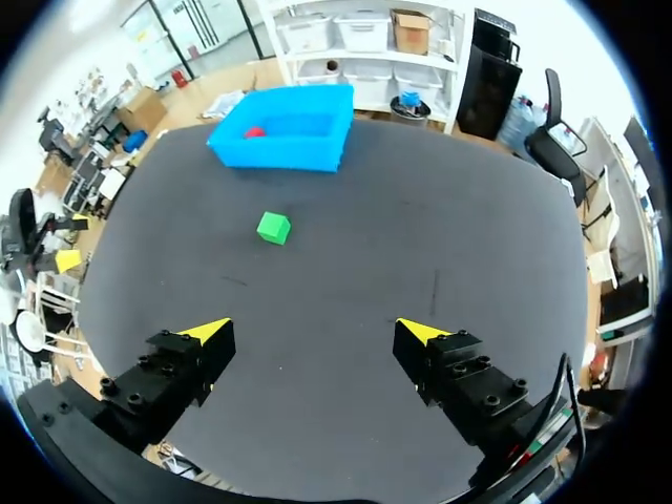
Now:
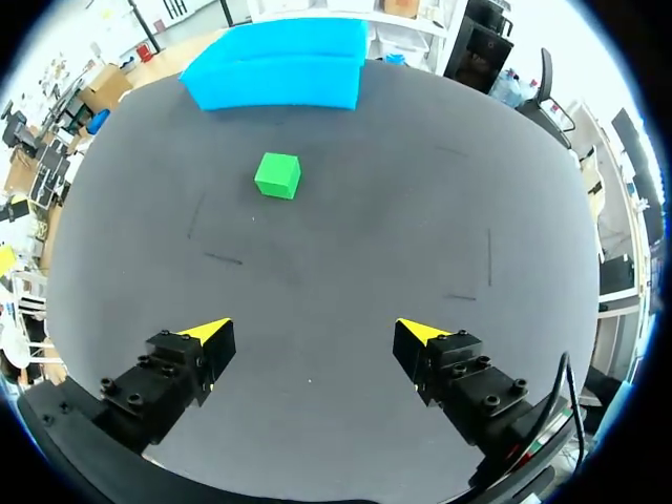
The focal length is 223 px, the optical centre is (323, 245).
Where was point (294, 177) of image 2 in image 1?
[283, 231]
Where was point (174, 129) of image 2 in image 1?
[204, 178]
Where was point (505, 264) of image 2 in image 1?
[450, 300]
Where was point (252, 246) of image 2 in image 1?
[253, 275]
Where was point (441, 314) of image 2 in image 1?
[380, 335]
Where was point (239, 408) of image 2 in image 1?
[230, 385]
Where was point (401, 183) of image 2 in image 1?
[361, 235]
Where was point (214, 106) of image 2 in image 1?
[235, 164]
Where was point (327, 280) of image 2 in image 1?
[297, 302]
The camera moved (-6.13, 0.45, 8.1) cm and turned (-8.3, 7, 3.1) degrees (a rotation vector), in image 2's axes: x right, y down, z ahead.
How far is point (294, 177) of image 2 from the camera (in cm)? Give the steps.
Same point in image 1: (283, 231)
Lens distortion: small
Without the rotation = (283, 231) rotated by (8.3, -7, -3.1) degrees = (251, 200)
Shift in x = 251 − 294 = -43 px
Pixels from centre = 251 − 323 = -72 px
Depth = (focal length × move right − pixels from centre × move ahead) ÷ shift = (223 × (-6.13) − (-72) × 8.1) ÷ (-43) = (-1366.99 − (-583.2)) ÷ (-43) = -783.79 ÷ (-43) = 18.2 cm
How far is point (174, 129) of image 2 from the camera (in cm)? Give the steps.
Same point in image 1: (204, 178)
Lens distortion: too large to triangulate
Depth ≈ 23.7 cm
